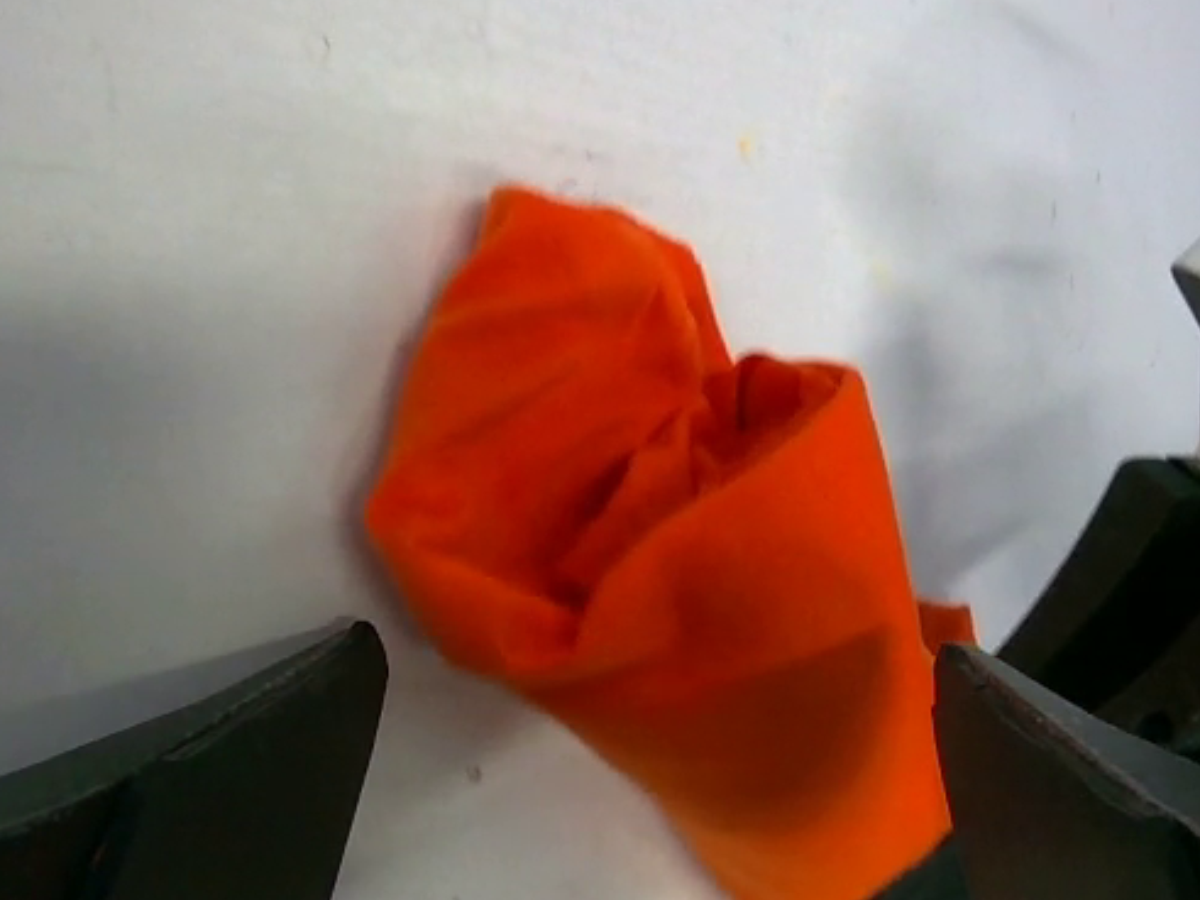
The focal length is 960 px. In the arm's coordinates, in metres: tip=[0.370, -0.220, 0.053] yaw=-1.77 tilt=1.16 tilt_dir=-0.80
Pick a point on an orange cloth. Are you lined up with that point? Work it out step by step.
Orange cloth: at (634, 524)
Spot straight below the gripper: (654, 657)
Error right in the image ≈ 0.006 m (measured in the arm's xy plane; from this camera angle, the point appears left of the landing spot)
Error up in the image ≈ 0.021 m
Image right, in the arm's axes = (cos(yaw), sin(yaw)) = (cos(-1.77), sin(-1.77)) = (-0.198, -0.980)
Image up, in the arm's axes = (-sin(yaw), cos(yaw)) = (0.980, -0.198)
Move = error right × image right + error up × image up = 0.006 × (-0.198, -0.980) + 0.021 × (0.980, -0.198) = (0.019, -0.010) m
New position = tip + move = (0.370, -0.220) + (0.019, -0.010) = (0.389, -0.230) m
Distance to move = √(0.019² + (-0.010)²) = 0.021 m
Lined up (within 0.02 m)? 0.021 ≥ 0.02, so no
